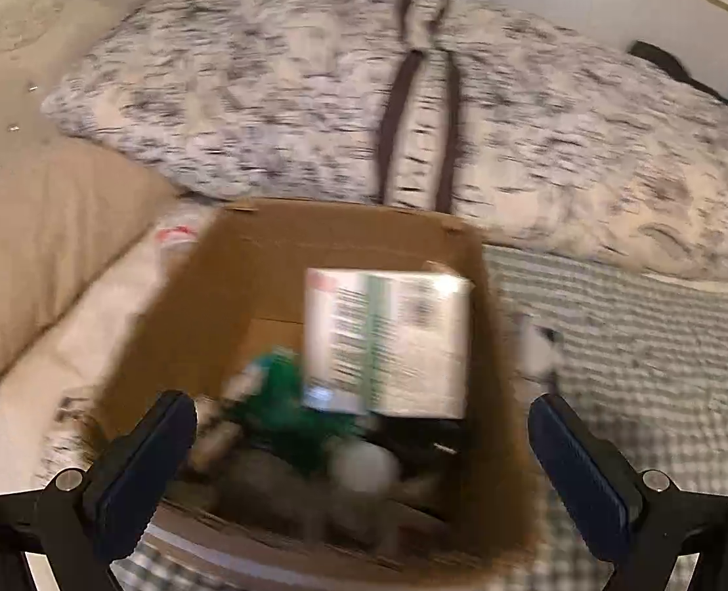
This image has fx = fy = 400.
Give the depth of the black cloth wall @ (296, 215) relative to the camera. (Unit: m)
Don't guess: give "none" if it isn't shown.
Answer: none
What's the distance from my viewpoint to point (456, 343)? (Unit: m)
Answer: about 0.204 m
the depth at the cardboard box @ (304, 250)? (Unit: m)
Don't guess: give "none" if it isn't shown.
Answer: about 0.365 m
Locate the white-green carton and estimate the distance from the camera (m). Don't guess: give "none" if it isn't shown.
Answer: (386, 341), 0.205 m
